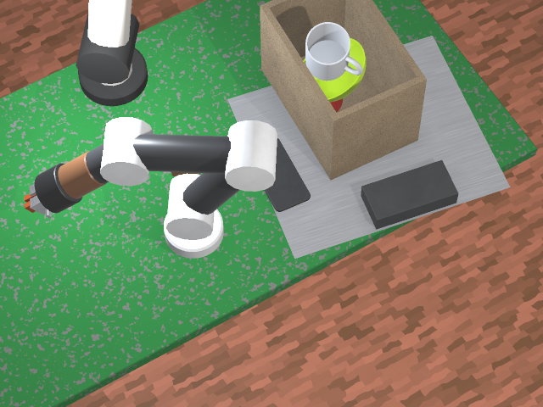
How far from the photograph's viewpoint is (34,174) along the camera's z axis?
301.0cm

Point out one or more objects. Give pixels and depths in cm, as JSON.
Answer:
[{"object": "mug", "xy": [329, 52], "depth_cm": 296.7}]

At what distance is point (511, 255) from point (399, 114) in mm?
904

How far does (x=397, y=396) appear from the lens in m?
3.51

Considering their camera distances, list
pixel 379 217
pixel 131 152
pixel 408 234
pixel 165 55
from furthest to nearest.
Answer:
pixel 408 234
pixel 165 55
pixel 379 217
pixel 131 152

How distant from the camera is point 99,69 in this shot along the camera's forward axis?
9.815 feet

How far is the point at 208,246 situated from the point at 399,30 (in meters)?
0.66

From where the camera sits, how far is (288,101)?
3.04 m

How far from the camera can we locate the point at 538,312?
361.6 cm

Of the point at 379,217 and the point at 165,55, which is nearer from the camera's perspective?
the point at 379,217

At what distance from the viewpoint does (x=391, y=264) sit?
12.079 ft

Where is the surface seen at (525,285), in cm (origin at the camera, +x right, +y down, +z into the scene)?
(61.4, 19.8, 365.1)

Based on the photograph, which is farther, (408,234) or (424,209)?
(408,234)

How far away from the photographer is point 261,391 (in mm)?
3523

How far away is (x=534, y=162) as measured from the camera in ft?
12.53

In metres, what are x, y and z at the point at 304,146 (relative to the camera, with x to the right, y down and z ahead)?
(0.066, -0.115, 3.036)

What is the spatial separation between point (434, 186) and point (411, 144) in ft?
0.43

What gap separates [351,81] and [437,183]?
262 millimetres
